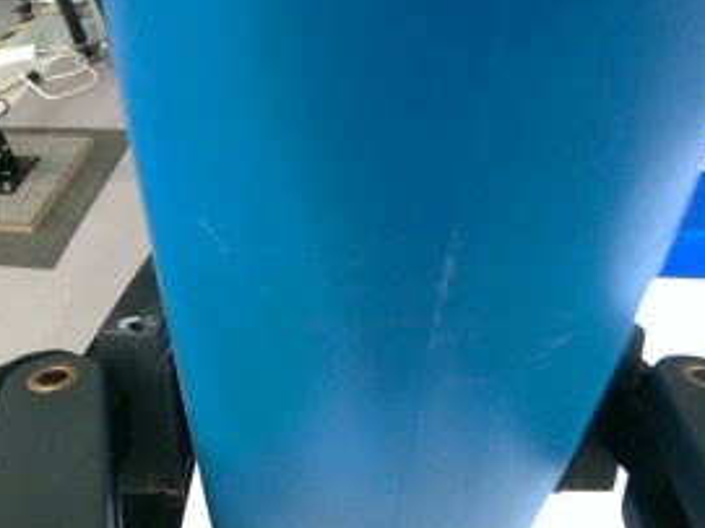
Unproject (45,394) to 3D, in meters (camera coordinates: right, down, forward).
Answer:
(-0.037, 0.016, 0.065)

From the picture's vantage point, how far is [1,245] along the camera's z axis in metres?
1.392

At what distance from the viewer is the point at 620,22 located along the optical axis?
0.037 meters

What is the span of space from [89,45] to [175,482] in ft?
8.538

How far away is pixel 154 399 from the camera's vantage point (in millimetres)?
75

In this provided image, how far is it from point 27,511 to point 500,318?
0.046 m

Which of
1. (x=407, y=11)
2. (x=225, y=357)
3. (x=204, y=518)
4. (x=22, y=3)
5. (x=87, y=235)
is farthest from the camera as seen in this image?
(x=22, y=3)

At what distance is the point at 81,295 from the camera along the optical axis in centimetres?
127.5

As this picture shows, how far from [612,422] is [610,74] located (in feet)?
0.189

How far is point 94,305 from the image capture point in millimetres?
1255

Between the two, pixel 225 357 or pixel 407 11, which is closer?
pixel 407 11

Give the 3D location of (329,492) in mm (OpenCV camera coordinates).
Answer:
(-3, 27, 68)

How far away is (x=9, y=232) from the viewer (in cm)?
142.4

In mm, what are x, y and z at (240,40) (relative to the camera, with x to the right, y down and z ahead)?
(-7, -15, 36)

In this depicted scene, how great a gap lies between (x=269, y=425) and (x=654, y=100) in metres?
0.046

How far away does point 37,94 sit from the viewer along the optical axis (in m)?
1.955

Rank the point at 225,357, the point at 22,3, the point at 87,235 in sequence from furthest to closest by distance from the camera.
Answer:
the point at 22,3 → the point at 87,235 → the point at 225,357

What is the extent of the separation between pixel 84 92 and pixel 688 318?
6.890 feet

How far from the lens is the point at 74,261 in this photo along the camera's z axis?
135.6cm

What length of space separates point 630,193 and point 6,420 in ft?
0.216

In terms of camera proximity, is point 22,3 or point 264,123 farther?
point 22,3

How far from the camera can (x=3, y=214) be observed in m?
1.441
